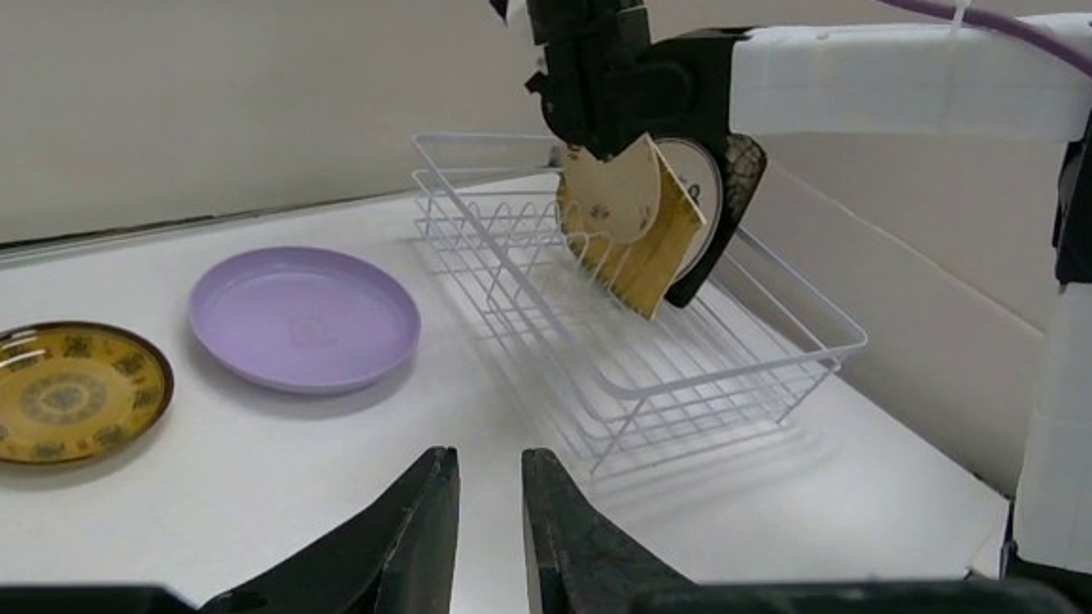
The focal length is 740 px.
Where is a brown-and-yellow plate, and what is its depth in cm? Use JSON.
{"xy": [63, 392], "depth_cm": 54.0}
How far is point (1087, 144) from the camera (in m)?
0.357
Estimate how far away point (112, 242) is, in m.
0.685
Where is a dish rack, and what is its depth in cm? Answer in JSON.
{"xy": [495, 180], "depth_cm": 100.0}
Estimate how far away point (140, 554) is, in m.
0.464
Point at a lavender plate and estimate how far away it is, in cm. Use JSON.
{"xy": [303, 320], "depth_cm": 66.3}
